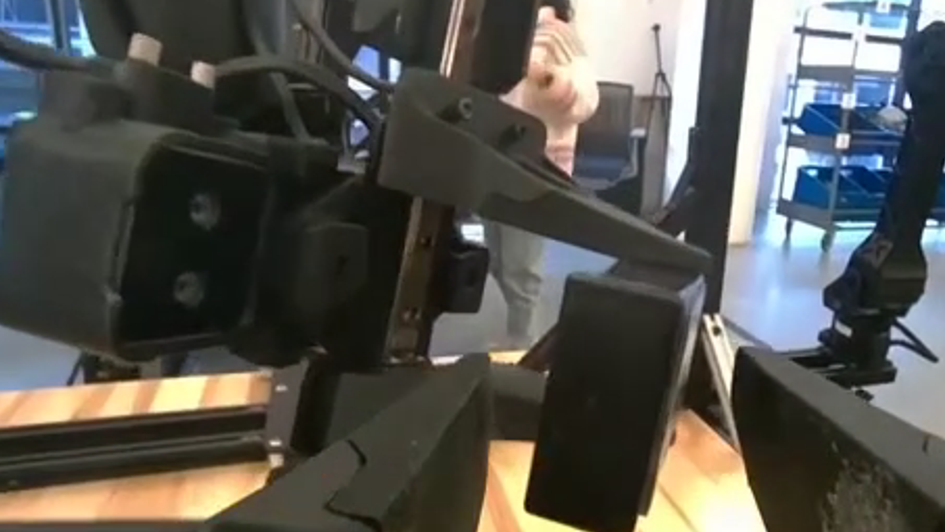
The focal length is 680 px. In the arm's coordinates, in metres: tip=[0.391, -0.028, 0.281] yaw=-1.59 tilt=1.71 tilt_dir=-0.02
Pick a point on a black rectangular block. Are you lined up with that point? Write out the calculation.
Black rectangular block: pixel (608, 401)
Where the gripper would land, going straight down: (620, 403)
Error right in the picture ~ -0.002 m
Error up in the picture ~ 0.003 m
Picture right, in the arm's axes = (cos(yaw), sin(yaw)) = (cos(-1.59), sin(-1.59)) = (-0.019, -1.000)
Picture up, in the arm's axes = (-sin(yaw), cos(yaw)) = (1.000, -0.019)
Move = error right * picture right + error up * picture up = -0.002 * (-0.019, -1.000) + 0.003 * (1.000, -0.019) = (0.003, 0.002) m
Target = tip + move = (0.391, -0.028) + (0.003, 0.002) = (0.394, -0.026) m
Length of the move = sqrt(0.003**2 + 0.002**2) = 0.004 m
Lined up (within 0.02 m)? 0.004 < 0.02, so yes
